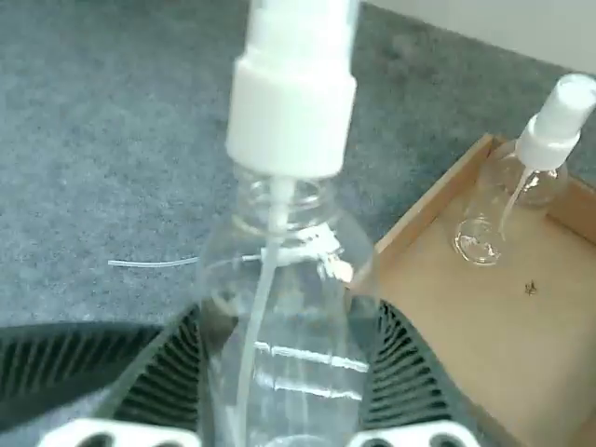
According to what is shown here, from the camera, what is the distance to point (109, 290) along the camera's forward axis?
0.30 meters

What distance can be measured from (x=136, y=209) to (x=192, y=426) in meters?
0.28

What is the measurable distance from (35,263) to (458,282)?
30.5 cm

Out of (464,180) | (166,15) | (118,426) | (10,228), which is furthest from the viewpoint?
(166,15)

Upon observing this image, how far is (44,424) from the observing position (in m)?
0.26

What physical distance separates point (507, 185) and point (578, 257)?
0.344 feet

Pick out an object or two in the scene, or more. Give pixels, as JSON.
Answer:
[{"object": "clear bottle", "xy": [279, 307]}]

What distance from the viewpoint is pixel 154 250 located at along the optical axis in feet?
1.02

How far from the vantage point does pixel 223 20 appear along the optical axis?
1.438 ft

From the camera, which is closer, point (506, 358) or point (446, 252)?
point (506, 358)

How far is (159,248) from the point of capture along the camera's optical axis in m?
0.31

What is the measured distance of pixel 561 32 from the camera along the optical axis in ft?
1.13

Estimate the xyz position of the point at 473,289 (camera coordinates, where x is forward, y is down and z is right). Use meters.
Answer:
(0.276, 0.043, 0.108)

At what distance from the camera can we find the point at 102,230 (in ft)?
1.06

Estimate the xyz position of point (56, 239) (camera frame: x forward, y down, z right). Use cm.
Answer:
(32.2, 1.2, -19.3)

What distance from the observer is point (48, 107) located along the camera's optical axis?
0.40 m

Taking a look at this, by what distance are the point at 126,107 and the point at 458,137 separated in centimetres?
29.5

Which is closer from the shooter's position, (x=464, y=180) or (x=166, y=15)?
(x=464, y=180)
